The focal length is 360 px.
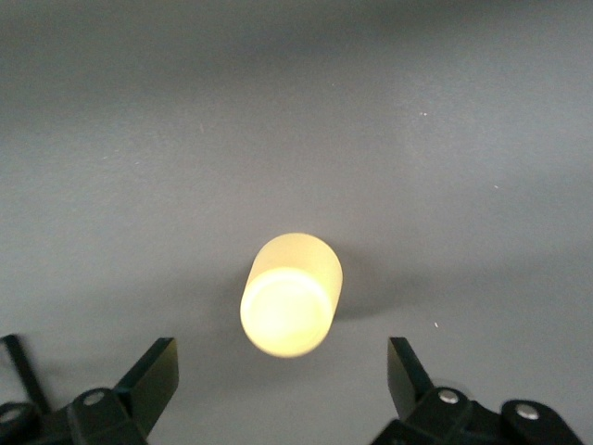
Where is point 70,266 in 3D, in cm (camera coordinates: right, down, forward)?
(-19.6, 3.7, 30.6)

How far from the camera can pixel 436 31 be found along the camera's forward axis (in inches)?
10.63

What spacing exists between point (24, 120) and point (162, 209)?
135 mm

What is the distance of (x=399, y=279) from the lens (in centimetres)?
29.4

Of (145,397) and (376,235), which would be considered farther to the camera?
(376,235)

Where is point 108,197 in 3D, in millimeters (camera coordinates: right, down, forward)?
(-158, -22, 297)

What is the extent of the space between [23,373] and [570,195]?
48.7cm

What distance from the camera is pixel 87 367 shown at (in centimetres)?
31.6

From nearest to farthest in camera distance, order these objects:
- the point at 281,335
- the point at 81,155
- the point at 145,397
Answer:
the point at 145,397
the point at 281,335
the point at 81,155

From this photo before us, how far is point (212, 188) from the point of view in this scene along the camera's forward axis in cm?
29.2

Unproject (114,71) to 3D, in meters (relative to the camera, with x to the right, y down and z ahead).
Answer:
(-0.148, -0.122, 0.285)

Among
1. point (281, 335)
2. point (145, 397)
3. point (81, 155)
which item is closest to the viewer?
point (145, 397)

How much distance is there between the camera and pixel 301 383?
0.309 metres

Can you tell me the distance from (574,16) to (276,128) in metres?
0.236

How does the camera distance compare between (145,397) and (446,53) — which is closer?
(145,397)

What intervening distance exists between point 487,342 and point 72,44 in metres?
0.417

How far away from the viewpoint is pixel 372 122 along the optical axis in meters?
0.280

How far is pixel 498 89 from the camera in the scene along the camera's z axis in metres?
0.273

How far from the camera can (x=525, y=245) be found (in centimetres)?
28.6

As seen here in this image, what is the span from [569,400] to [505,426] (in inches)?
11.15

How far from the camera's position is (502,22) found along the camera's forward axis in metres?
0.267

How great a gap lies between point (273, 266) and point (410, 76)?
18.0 cm
